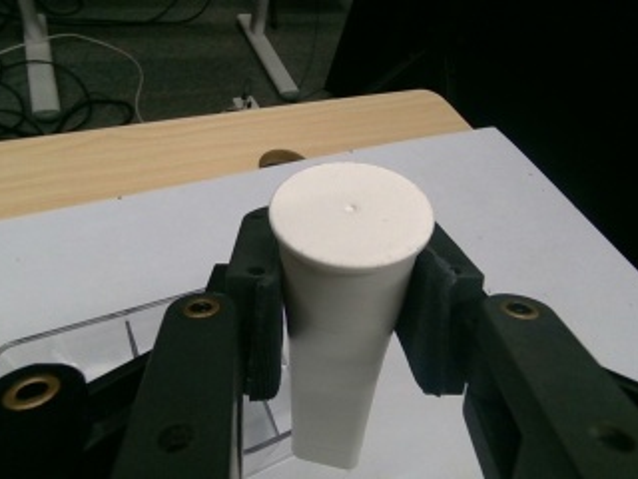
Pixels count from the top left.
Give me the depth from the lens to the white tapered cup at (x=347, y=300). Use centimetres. 8
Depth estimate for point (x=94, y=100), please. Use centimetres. 121
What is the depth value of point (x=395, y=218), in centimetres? 9
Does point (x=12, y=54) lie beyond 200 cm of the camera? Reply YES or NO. NO
